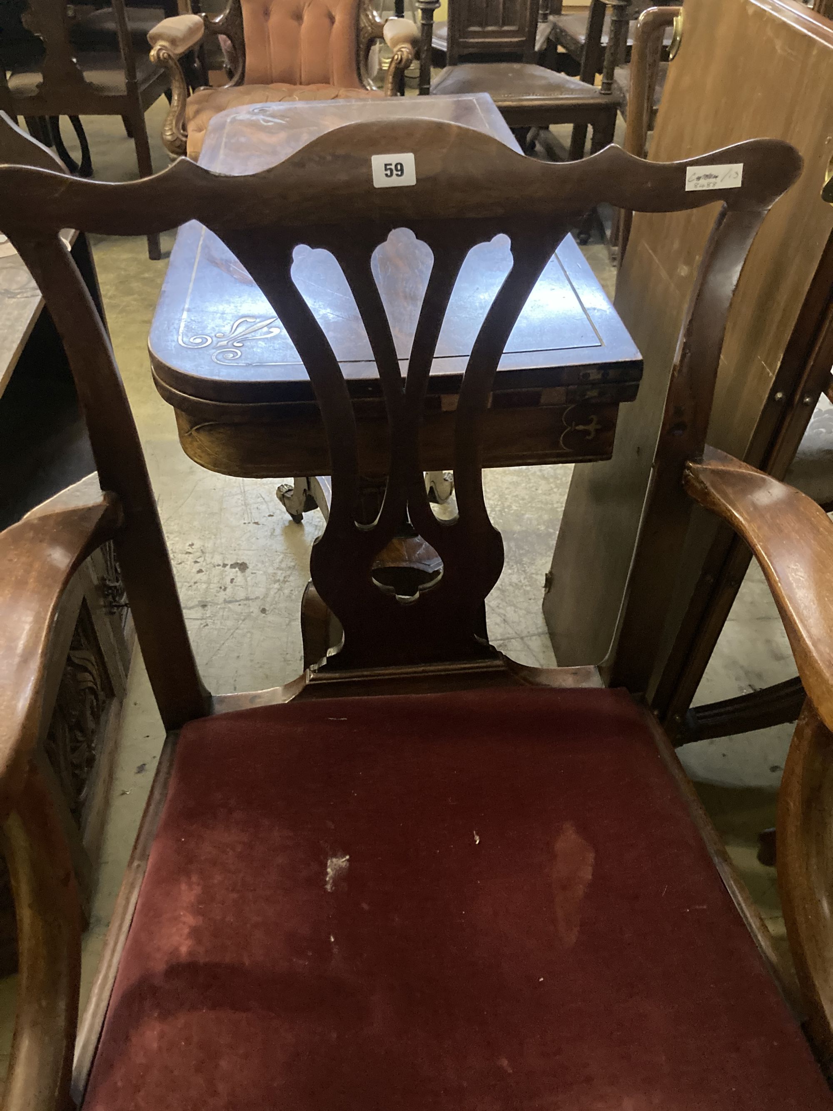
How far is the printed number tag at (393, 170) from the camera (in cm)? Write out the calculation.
Edge pixels: (372, 170), (415, 170)
Actual span ≈ 3.1 cm
Span in pixels = 415 - 372 = 43 px
Focal length ≈ 790 px
Distance from the camera = focal length × actual span / span in pixels = 790 × 3.1 / 43 = 57.0 cm
